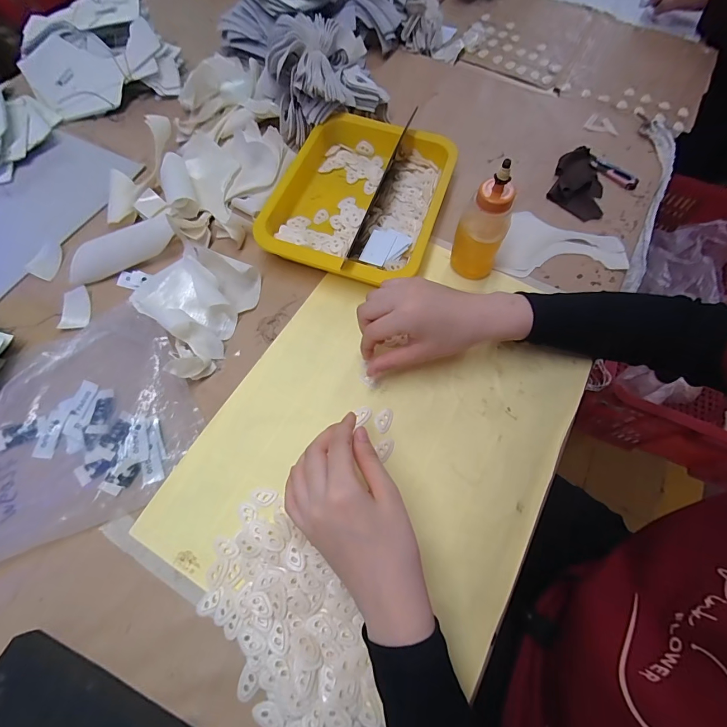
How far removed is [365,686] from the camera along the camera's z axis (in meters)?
0.283

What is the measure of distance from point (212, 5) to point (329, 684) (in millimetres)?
1038

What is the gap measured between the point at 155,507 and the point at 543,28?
1.037m

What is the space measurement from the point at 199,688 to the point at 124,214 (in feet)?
1.641

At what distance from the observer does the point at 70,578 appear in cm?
31.0

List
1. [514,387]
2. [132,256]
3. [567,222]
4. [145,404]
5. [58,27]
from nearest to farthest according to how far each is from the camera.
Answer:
[145,404] < [514,387] < [132,256] < [567,222] < [58,27]

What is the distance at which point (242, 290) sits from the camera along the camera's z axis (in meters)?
0.427

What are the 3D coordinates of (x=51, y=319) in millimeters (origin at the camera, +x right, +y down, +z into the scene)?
(-348, -49, 406)

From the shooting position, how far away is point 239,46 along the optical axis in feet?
1.911

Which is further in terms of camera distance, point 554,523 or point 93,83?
point 93,83

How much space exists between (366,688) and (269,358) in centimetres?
30.1

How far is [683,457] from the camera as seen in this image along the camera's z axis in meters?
0.685

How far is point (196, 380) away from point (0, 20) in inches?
77.00

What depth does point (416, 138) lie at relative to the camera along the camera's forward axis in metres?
0.484

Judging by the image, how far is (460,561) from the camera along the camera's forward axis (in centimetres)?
31.9

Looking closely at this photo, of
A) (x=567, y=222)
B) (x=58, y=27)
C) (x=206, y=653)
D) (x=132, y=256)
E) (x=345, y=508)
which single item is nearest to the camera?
(x=345, y=508)

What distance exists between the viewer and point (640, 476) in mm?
1052

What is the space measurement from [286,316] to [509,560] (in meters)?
0.330

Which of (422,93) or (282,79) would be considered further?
(422,93)

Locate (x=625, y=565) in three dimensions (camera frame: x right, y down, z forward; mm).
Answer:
(228, 176, 315)

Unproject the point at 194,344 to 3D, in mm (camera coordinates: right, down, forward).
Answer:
(-177, -20, 381)

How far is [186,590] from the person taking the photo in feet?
1.015

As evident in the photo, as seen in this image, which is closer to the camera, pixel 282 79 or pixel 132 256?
pixel 132 256
